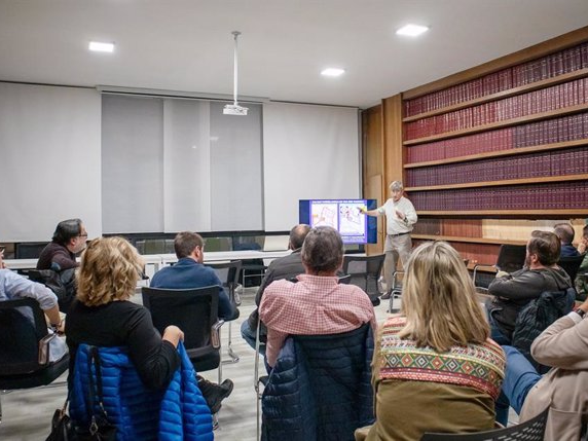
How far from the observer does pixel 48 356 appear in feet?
9.06

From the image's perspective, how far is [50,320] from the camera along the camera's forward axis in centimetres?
302

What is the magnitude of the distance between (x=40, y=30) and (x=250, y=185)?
3.74 meters

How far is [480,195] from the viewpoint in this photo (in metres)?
6.61

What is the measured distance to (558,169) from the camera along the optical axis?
218 inches

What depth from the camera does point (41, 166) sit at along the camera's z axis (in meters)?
7.12

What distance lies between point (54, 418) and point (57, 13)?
4.04 metres

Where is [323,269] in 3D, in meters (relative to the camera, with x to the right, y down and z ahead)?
(0.12, 0.20, 2.15)

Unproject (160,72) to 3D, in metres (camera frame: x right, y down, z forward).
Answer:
(-1.67, -1.86, 6.62)

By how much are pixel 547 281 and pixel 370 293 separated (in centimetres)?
233

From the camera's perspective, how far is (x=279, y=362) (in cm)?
190

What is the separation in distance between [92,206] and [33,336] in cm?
489

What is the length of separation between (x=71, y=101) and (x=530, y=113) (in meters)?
5.90

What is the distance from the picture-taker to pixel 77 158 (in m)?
7.26

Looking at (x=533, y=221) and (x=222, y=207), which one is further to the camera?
(x=222, y=207)

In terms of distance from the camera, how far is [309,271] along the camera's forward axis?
2.19 metres

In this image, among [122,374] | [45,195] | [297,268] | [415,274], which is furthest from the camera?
[45,195]

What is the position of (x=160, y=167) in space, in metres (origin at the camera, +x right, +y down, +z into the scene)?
(-1.93, -0.78, 7.65)

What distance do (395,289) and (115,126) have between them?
176 inches

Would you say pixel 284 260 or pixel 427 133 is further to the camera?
pixel 427 133

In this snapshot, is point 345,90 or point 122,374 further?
point 345,90

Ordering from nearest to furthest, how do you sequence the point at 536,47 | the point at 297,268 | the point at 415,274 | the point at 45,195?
1. the point at 415,274
2. the point at 297,268
3. the point at 536,47
4. the point at 45,195

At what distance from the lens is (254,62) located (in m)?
6.20
